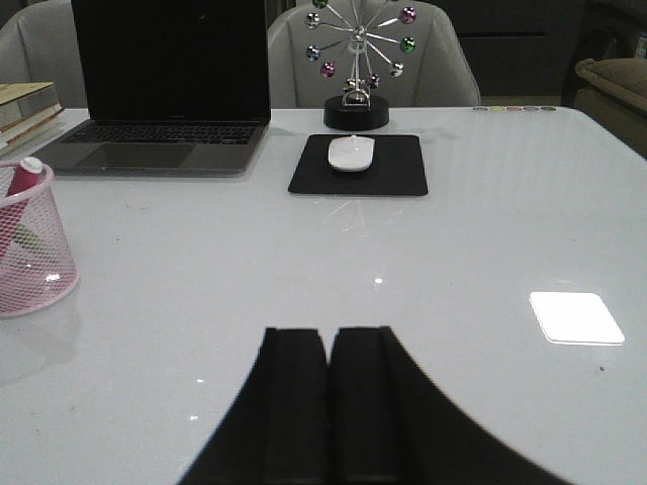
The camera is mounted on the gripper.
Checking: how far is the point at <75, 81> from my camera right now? 1166 mm.
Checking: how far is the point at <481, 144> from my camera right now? 704 mm.
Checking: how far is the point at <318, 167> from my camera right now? 645 mm.
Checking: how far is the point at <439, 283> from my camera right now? 422 mm.
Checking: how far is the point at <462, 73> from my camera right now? 899 mm.
